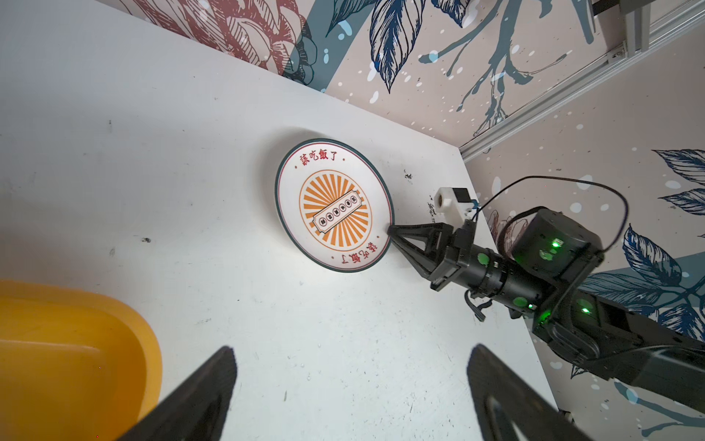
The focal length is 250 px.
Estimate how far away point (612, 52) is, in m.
0.57
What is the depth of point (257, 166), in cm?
31.9
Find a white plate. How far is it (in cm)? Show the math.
Position in the image: (331, 195)
Opposite edges: (295, 147), (373, 264)
Apparent size = √((373 - 295)² + (264 - 147)²) = 141 px
Real size ≈ 17.9 cm
Depth = focal length × real size / apparent size = 250 × 17.9 / 141 = 31.7 cm
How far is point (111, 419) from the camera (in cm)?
16.4
